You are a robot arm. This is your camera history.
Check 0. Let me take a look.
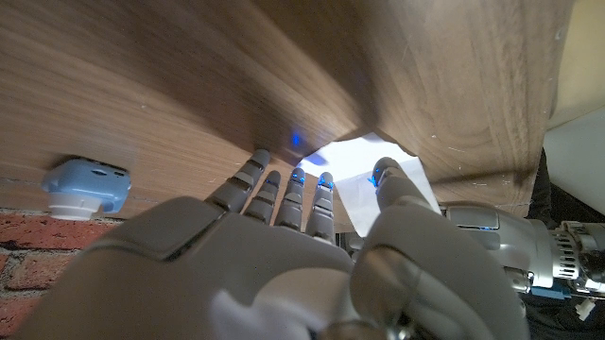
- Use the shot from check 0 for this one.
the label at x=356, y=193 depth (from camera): 25 centimetres.
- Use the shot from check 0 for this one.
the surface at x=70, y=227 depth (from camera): 46 centimetres.
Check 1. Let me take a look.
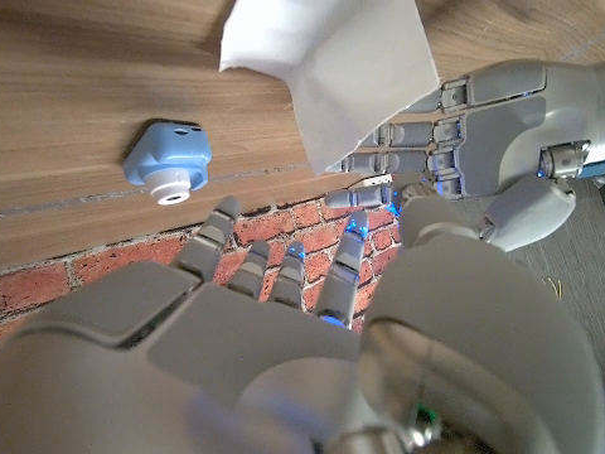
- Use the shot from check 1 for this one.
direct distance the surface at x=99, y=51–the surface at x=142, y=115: 6 centimetres.
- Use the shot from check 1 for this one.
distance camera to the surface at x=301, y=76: 21 centimetres.
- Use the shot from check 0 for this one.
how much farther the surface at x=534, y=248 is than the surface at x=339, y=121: 6 centimetres.
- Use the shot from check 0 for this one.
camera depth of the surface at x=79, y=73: 10 centimetres.
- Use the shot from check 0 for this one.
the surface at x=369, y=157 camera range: 20 centimetres.
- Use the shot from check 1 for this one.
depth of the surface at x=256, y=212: 72 centimetres.
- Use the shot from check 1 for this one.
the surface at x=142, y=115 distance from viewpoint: 21 centimetres.
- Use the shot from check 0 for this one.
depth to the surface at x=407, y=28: 9 centimetres.
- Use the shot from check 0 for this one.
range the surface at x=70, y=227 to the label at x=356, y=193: 62 centimetres.
